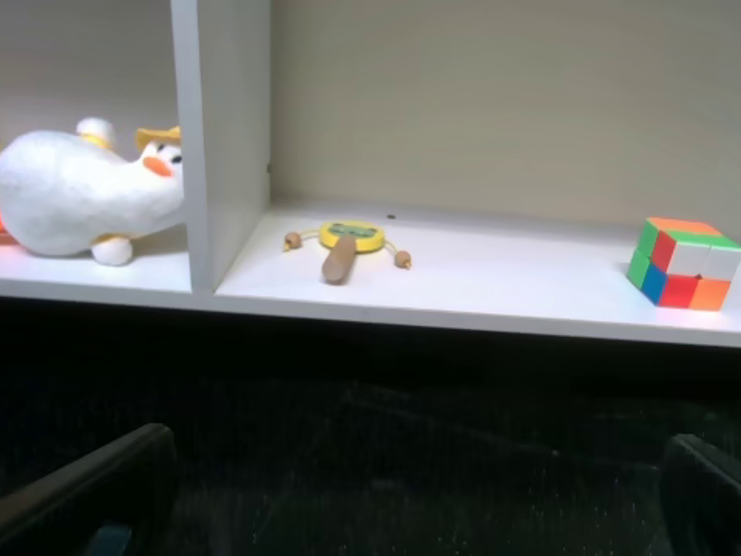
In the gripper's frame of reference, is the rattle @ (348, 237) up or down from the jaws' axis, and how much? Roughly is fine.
down: 7 cm
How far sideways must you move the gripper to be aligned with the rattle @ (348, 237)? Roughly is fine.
left: 6 cm
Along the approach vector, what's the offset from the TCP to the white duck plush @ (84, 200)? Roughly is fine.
about 21 cm
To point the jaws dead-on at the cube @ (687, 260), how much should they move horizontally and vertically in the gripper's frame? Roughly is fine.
right: 18 cm; down: 8 cm
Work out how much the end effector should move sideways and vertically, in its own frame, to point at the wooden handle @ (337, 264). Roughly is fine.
left: 6 cm; down: 8 cm
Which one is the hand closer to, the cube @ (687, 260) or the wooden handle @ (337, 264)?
the wooden handle
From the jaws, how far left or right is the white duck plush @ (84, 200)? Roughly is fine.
left: 20 cm
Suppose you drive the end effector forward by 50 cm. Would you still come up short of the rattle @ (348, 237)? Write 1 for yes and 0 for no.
0
